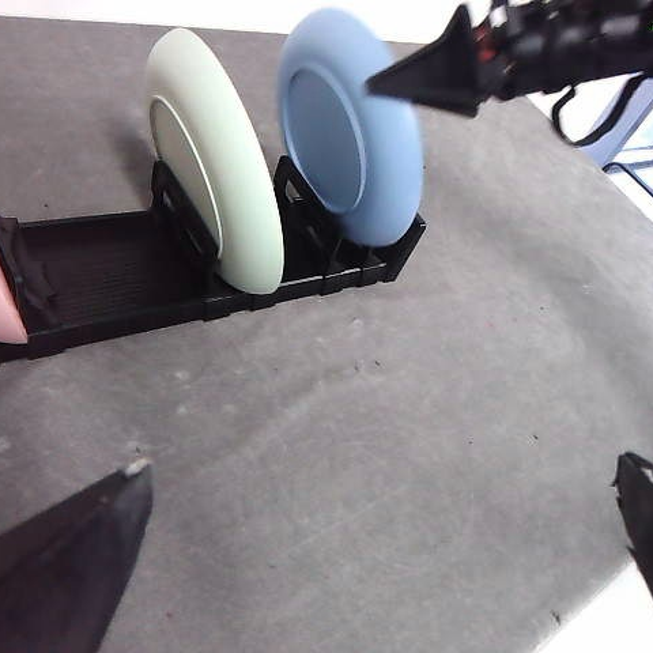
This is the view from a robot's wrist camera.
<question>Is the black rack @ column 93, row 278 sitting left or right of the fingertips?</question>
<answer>left</answer>
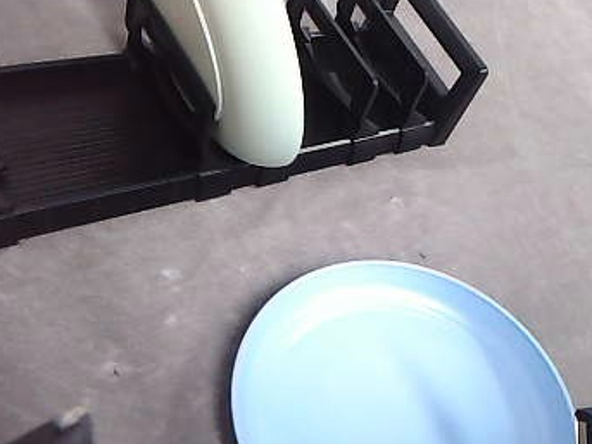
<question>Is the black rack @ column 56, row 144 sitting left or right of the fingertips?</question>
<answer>left</answer>
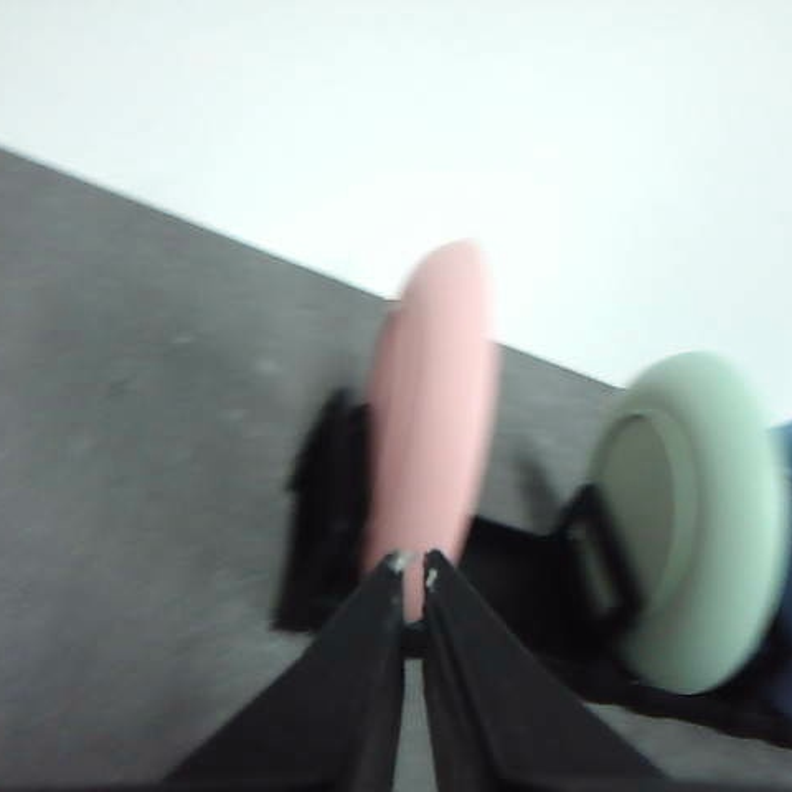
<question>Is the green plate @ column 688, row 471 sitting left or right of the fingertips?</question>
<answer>right</answer>
